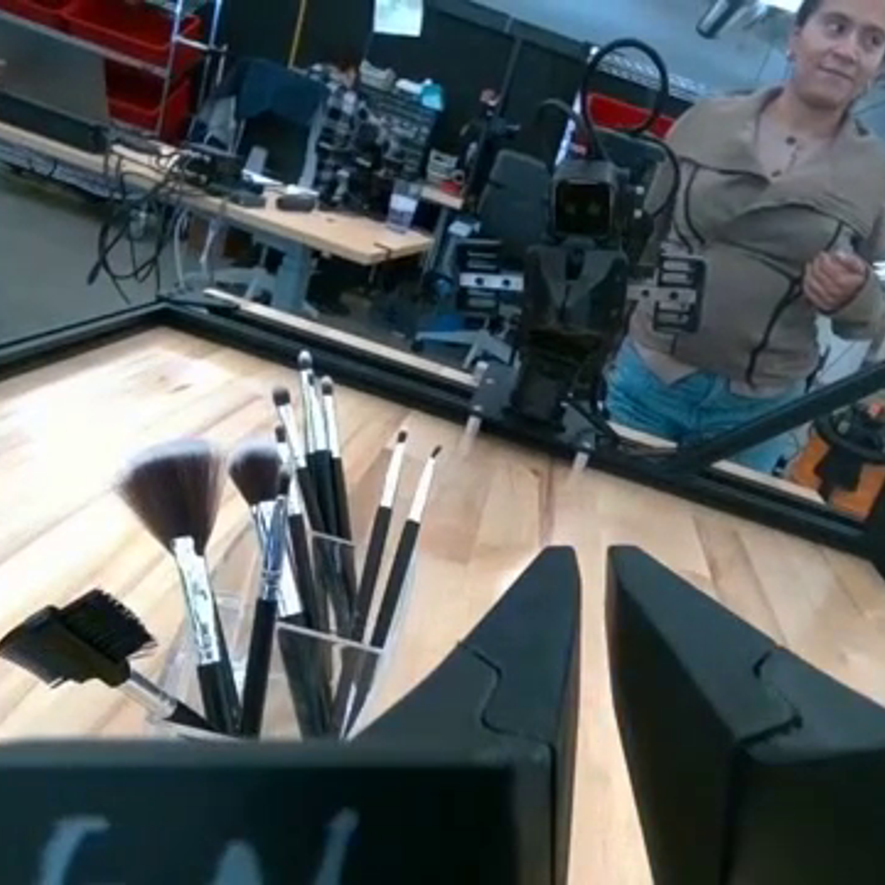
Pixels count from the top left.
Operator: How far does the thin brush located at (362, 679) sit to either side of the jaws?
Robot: Estimate: 7.1 centimeters left.
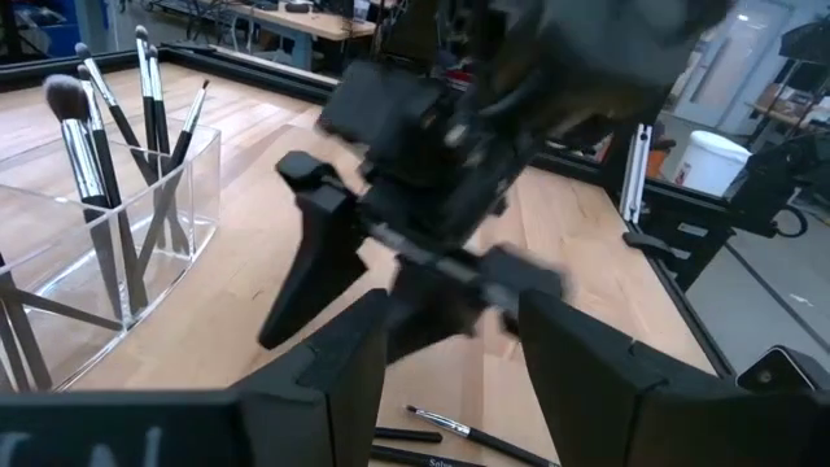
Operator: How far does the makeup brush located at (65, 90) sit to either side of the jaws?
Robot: Estimate: 20.9 centimeters left.
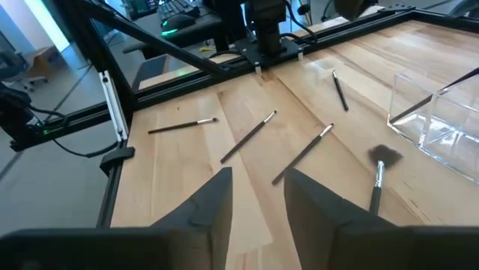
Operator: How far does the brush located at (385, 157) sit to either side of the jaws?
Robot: Estimate: 17.3 centimeters right.
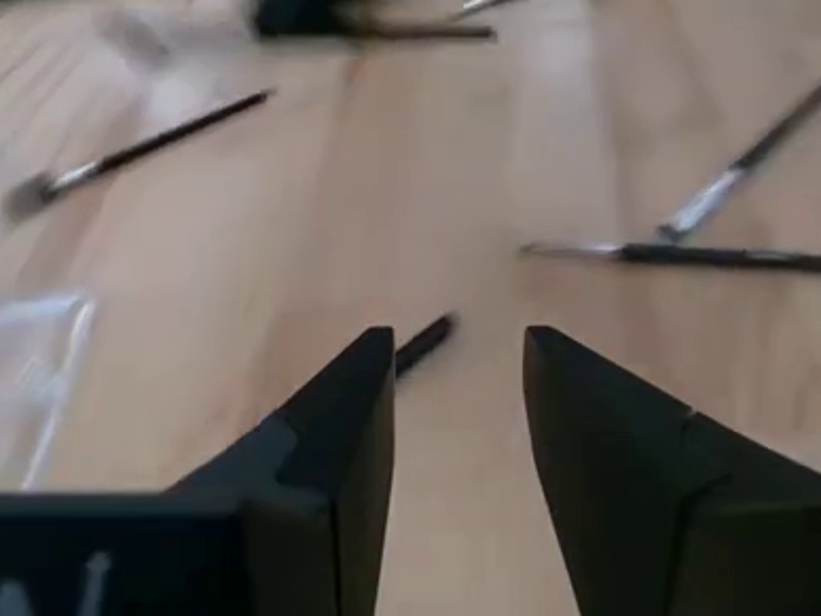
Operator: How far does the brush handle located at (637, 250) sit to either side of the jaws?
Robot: Estimate: 7.7 centimeters right.
